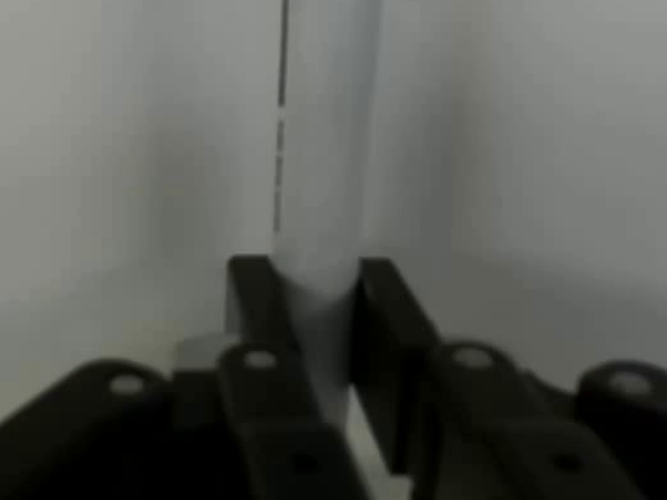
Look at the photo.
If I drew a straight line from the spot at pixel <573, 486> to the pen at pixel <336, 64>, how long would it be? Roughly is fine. 0.07 m
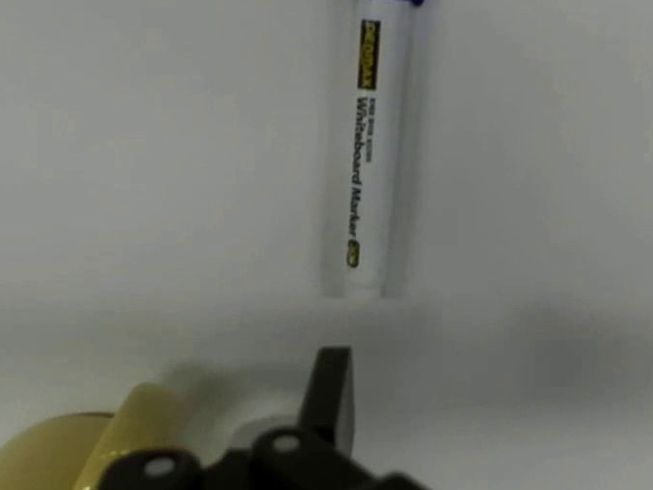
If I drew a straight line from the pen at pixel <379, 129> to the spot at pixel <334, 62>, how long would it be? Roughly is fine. 0.03 m
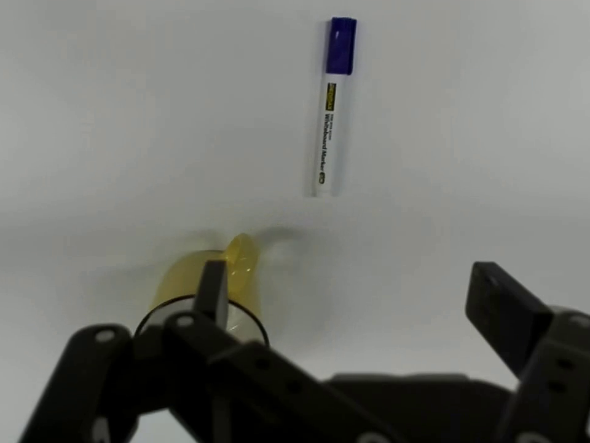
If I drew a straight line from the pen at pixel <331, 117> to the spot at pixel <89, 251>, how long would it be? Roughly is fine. 0.23 m
